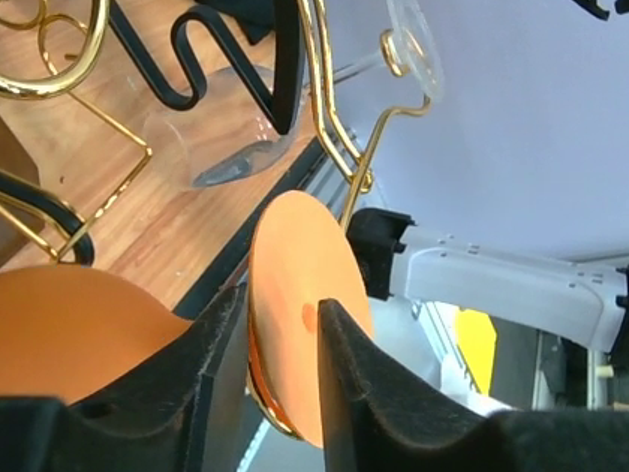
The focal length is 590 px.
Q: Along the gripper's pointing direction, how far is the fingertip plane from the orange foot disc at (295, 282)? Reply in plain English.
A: Depth-wise, along the approach, the orange foot disc at (295, 282) lies in front of the fingers by 1.0 centimetres.
